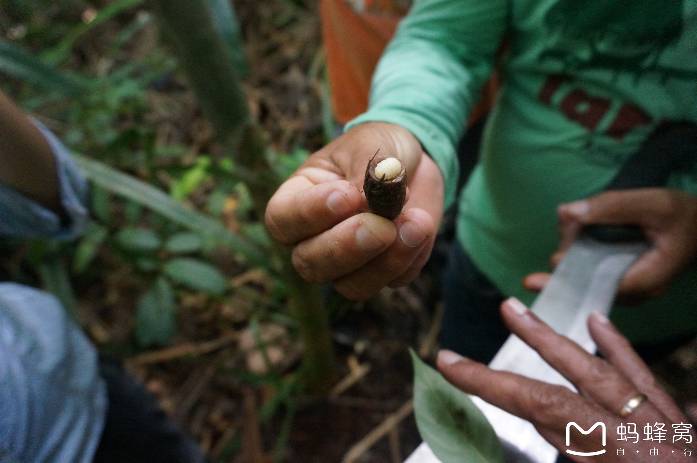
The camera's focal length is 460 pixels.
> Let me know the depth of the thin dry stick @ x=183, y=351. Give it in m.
Roughly 0.744 m from the viewpoint.
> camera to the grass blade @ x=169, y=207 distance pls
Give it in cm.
It's about 51.6 cm away.
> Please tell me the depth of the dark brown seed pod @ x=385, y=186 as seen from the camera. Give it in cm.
Roughly 28.9 cm.
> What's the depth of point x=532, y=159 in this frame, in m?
It's about 0.468 m away.
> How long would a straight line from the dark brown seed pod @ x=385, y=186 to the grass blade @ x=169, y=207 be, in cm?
Approximately 31.7 cm.
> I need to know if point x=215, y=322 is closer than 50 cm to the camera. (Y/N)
N
